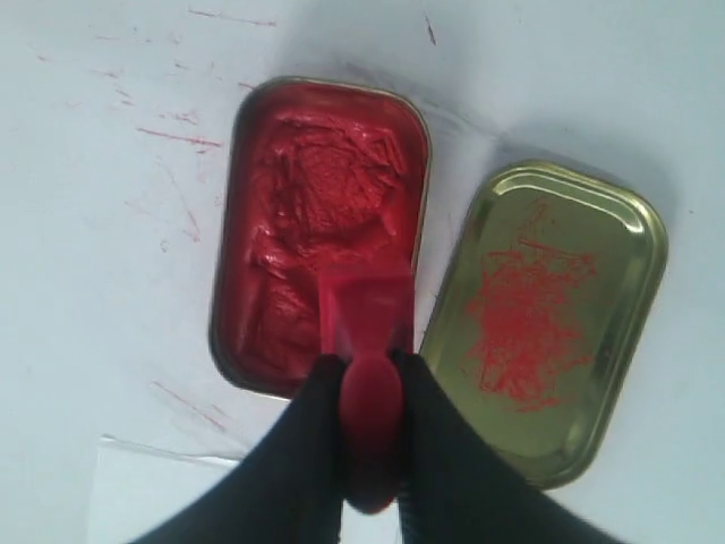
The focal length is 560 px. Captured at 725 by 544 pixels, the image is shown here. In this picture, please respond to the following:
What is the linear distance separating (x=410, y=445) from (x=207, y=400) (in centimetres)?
19.1

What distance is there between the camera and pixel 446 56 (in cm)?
24.6

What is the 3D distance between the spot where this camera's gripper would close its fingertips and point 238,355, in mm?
132

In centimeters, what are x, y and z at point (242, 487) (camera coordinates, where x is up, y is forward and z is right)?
(-3.0, 7.1, -1.5)

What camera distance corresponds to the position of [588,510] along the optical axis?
0.820ft

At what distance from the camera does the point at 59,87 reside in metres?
0.257

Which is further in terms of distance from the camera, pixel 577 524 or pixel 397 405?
pixel 397 405

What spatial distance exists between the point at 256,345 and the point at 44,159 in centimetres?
13.1

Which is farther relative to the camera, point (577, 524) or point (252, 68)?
point (252, 68)

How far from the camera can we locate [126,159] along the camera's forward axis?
25.6cm

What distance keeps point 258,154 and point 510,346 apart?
0.455ft

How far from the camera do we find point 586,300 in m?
0.246

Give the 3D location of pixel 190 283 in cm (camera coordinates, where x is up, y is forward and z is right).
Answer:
(-1.7, 25.6, -7.8)

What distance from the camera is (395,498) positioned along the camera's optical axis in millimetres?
103

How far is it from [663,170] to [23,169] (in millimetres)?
287

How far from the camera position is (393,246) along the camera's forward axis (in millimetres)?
236

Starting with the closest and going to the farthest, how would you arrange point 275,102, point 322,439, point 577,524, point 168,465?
point 577,524 < point 322,439 < point 275,102 < point 168,465

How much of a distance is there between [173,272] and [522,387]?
16.6 cm

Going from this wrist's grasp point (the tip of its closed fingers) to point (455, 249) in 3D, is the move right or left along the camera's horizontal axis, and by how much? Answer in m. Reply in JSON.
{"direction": "right", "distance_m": 0.040}

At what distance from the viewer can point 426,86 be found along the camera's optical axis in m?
0.247

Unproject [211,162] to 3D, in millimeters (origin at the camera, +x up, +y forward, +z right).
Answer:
(38, 253, -68)

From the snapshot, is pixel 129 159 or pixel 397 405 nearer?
pixel 397 405

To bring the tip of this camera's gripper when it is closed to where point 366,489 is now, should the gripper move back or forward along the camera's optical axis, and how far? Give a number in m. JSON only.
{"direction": "back", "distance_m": 0.021}

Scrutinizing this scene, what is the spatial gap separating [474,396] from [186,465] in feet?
0.446

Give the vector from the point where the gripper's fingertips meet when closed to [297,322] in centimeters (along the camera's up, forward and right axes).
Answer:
(-0.1, 12.4, -3.0)

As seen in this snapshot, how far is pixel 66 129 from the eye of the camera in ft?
0.844

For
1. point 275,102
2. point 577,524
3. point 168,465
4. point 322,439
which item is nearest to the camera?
point 577,524
